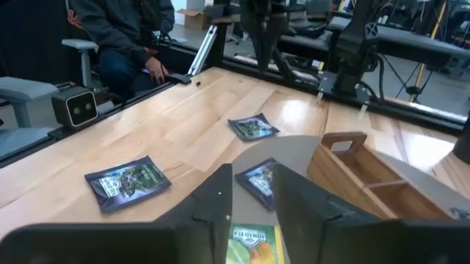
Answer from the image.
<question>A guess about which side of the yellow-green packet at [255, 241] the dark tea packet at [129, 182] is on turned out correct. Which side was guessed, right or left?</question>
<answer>left</answer>
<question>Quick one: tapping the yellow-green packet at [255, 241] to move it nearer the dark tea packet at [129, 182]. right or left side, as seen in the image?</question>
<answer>right</answer>
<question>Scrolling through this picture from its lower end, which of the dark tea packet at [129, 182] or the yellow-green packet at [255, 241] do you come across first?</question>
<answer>the yellow-green packet</answer>
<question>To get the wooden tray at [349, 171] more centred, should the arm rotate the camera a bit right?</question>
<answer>yes</answer>
